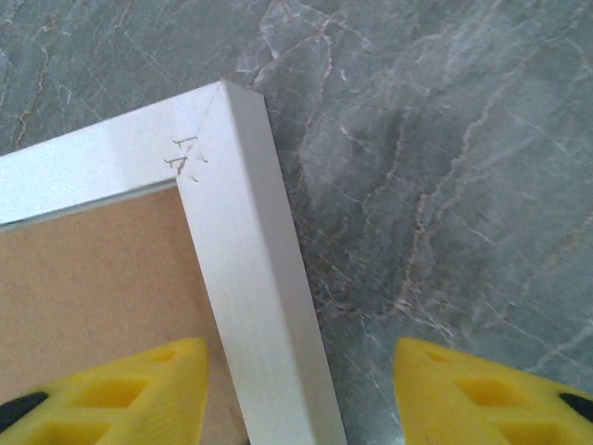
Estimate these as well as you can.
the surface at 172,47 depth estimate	4 in
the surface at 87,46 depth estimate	5 in
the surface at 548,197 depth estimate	4 in
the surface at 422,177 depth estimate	4 in
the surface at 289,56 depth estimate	4 in
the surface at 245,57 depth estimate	4 in
